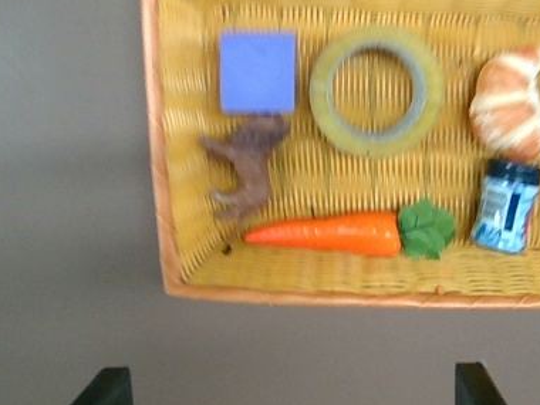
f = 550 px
### In this picture, how far from the camera is the spot at pixel (x=303, y=215)?
52.0 cm

### For the spot at pixel (x=525, y=132) and the spot at pixel (x=98, y=57), whose distance to the camera is larger?
the spot at pixel (x=98, y=57)

### Need depth of the spot at pixel (x=367, y=324) from the camera.
53.8 cm

### Quick one: depth of the spot at pixel (x=182, y=321)?
55.8 cm

### the camera and the spot at pixel (x=238, y=19) more than 70 cm apart? (yes/no)
no

### The spot at pixel (x=151, y=211) is how far from the camera?
53.9 cm

